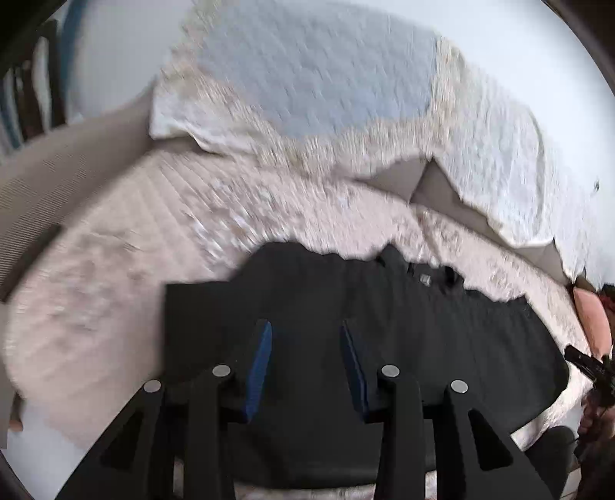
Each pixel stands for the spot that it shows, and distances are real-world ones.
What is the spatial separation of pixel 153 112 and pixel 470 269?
84.5cm

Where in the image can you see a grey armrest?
(49, 184)

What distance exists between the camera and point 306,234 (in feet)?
1.114

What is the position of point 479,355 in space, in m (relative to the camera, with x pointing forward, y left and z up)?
(0.239, -0.244, -0.130)

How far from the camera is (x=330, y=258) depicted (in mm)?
284

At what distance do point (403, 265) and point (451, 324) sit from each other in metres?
0.115

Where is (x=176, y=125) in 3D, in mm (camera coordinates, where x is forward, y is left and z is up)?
(412, 293, 316)

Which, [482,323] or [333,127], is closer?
[482,323]

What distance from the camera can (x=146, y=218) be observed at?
0.267 metres

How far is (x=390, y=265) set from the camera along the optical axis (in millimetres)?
319

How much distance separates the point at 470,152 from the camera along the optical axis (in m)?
0.473

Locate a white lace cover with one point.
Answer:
[500, 173]

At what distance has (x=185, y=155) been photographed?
43.8cm

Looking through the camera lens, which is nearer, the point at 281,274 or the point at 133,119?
the point at 281,274

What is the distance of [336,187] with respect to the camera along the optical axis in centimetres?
49.9

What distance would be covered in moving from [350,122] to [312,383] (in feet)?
1.622

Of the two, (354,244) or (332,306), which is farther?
(354,244)

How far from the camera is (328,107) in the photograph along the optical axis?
423mm

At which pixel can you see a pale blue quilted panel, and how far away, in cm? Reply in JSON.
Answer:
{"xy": [327, 77], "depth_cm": 39.3}

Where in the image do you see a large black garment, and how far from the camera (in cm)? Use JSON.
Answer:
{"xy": [442, 346], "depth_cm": 23.4}

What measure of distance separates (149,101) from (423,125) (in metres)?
0.693
